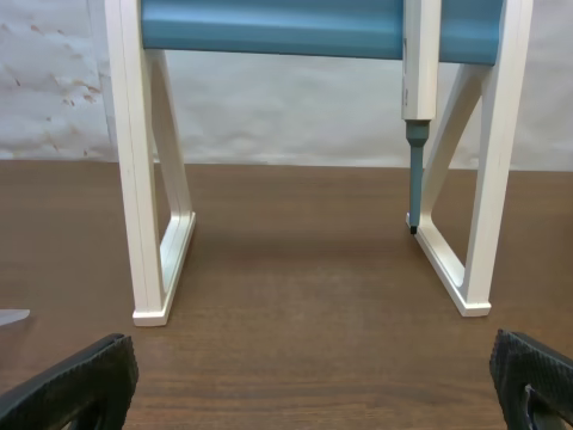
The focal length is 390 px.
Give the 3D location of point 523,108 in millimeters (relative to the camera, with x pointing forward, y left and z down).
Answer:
(620, -394, -178)

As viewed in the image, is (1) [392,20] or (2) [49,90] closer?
(1) [392,20]

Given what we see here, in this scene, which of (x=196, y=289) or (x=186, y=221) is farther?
(x=186, y=221)

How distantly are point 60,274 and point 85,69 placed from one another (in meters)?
0.320

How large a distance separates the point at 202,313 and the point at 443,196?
1.273 ft

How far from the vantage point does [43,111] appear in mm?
594

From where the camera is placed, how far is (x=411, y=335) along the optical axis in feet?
1.085

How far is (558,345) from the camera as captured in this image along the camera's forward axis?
0.320 m

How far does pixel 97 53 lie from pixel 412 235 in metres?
0.492

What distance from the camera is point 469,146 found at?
641mm

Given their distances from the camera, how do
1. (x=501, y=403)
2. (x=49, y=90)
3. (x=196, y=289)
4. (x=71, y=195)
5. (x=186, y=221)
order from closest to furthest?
(x=501, y=403) < (x=196, y=289) < (x=186, y=221) < (x=71, y=195) < (x=49, y=90)

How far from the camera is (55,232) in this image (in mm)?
457

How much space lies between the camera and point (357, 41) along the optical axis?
283 mm

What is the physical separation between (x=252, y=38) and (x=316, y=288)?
8.99 inches

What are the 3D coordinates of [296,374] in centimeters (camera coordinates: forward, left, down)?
(29.7, -0.8, 12.2)

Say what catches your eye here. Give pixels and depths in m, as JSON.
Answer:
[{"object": "pipette", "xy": [416, 120], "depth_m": 0.272}]

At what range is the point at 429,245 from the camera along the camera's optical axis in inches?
16.85

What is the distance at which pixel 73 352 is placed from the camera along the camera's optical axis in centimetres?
31.4
